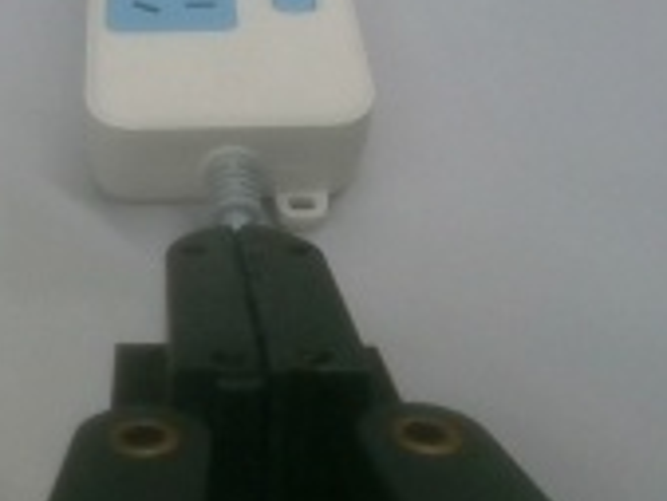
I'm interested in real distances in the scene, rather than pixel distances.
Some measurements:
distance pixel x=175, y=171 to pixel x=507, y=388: 9.3 cm
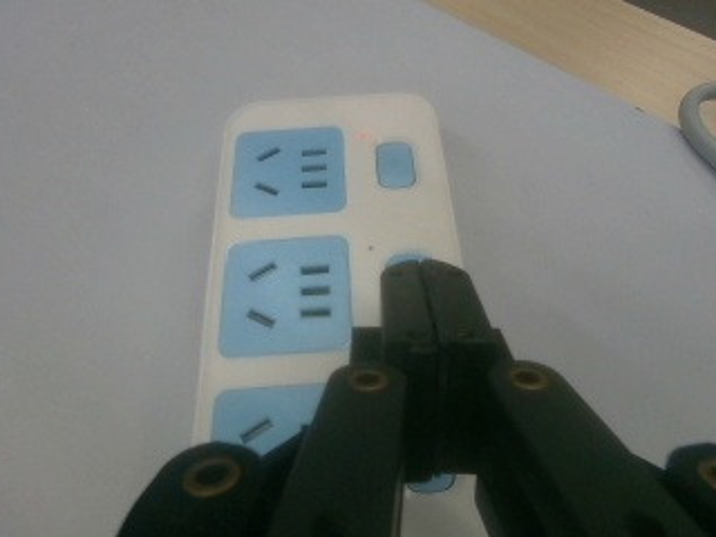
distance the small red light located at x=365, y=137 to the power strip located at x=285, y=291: 6.0 cm
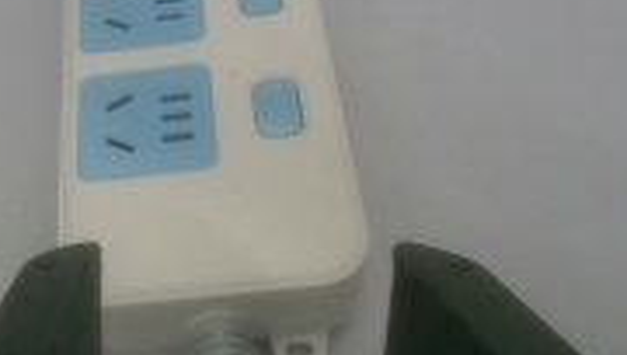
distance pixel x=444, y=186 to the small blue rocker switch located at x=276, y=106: 5.5 cm
